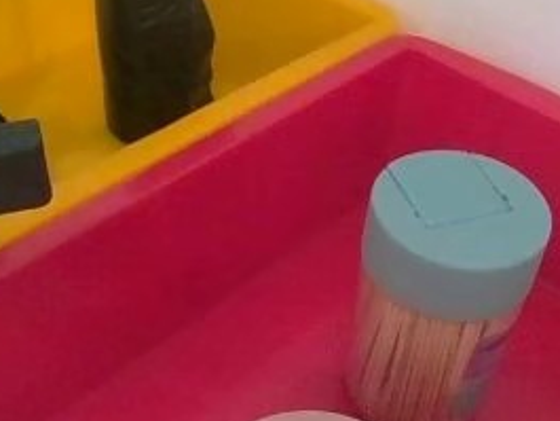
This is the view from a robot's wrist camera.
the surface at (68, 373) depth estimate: 247mm
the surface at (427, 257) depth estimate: 203mm
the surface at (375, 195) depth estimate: 219mm
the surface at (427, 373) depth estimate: 228mm
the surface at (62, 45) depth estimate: 390mm
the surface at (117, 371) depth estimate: 264mm
